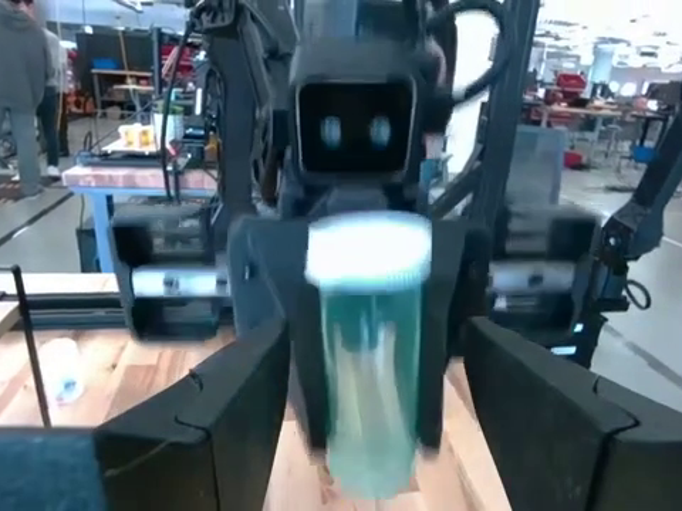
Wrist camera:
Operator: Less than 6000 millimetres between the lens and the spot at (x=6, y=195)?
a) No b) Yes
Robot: b
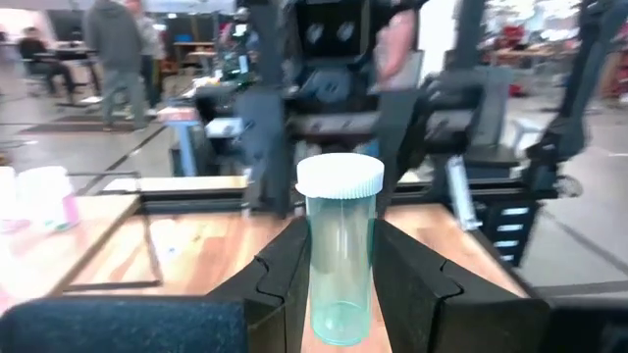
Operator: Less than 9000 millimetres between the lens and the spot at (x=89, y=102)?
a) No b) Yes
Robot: b
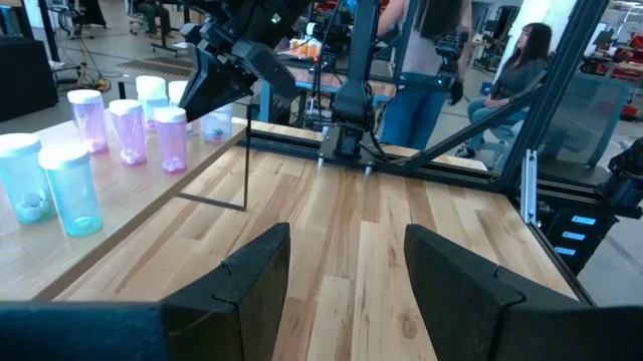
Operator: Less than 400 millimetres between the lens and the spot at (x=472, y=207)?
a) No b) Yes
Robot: a
